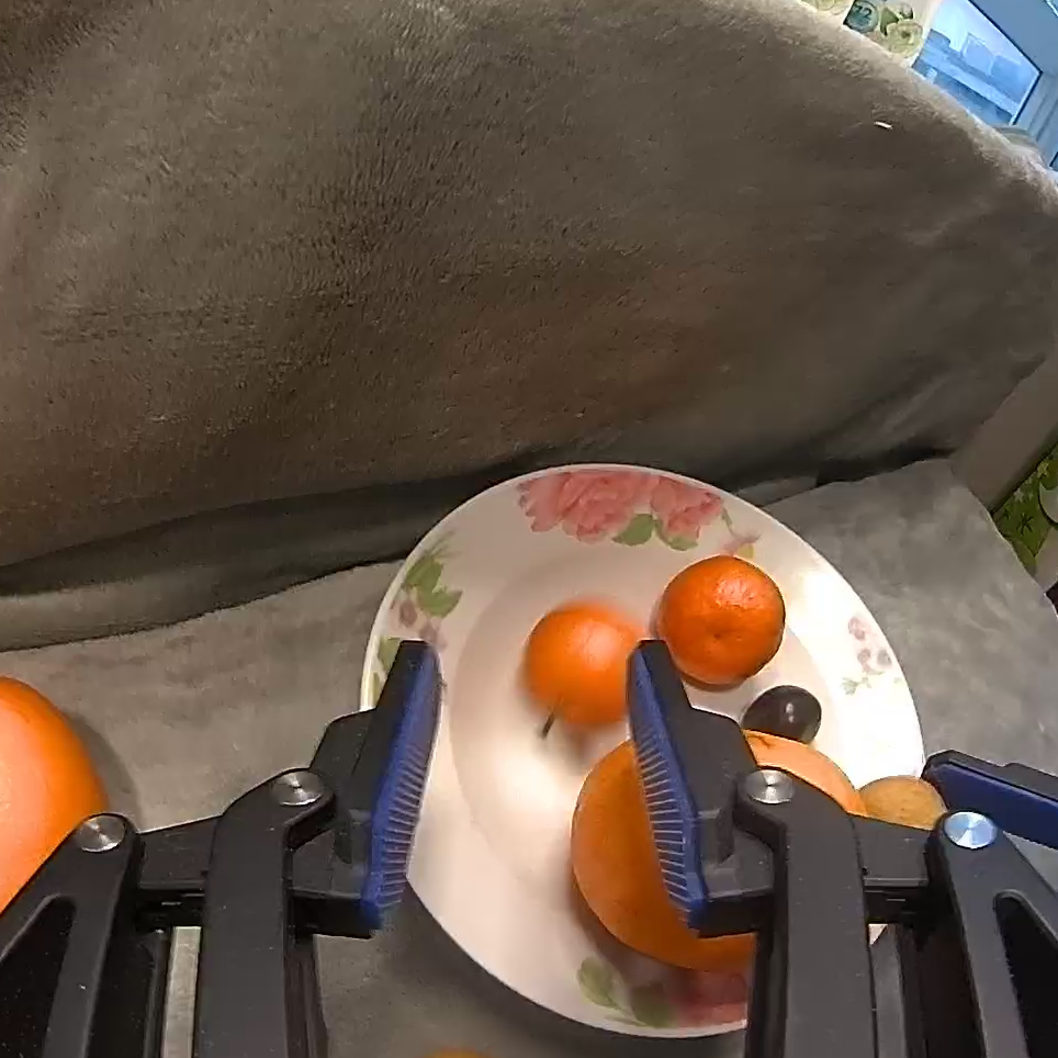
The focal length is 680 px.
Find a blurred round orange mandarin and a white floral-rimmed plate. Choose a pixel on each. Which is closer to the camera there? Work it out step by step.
Blurred round orange mandarin: pixel (583, 664), depth ≈ 17.1 cm
White floral-rimmed plate: pixel (504, 856), depth ≈ 15.0 cm
Depths: 15.0 < 17.1
Answer: white floral-rimmed plate
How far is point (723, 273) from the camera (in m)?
0.17
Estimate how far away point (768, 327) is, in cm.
20.6
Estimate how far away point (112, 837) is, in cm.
6.3
